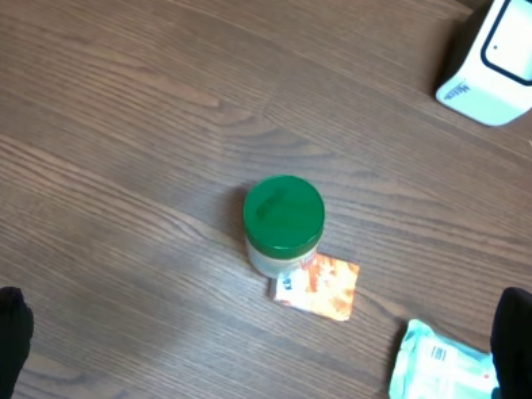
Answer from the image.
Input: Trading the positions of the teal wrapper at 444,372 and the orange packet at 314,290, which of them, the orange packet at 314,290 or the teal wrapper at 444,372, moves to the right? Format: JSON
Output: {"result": "the orange packet"}
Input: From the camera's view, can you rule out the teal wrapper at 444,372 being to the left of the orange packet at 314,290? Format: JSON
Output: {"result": "yes"}
